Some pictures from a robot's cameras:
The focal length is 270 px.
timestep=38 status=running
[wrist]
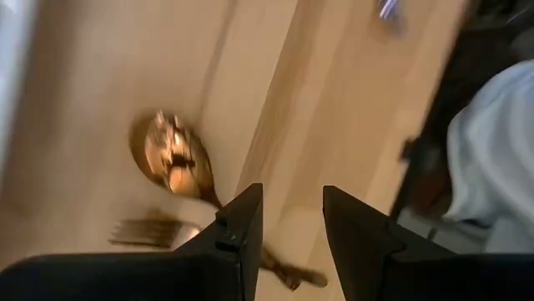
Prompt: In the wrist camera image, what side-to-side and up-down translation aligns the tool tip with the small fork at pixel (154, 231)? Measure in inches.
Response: Left 3.6 inches, then down 2.5 inches.

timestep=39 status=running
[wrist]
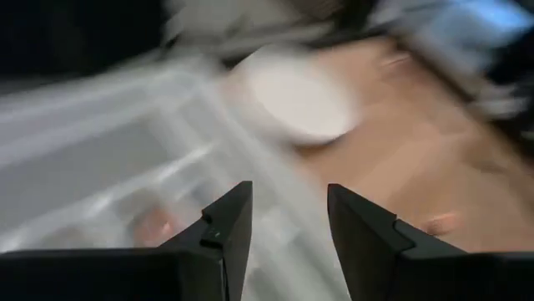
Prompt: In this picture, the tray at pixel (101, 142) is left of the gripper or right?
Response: Left.

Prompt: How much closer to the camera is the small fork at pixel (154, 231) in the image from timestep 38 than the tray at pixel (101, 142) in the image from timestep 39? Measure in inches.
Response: 4.1 inches.

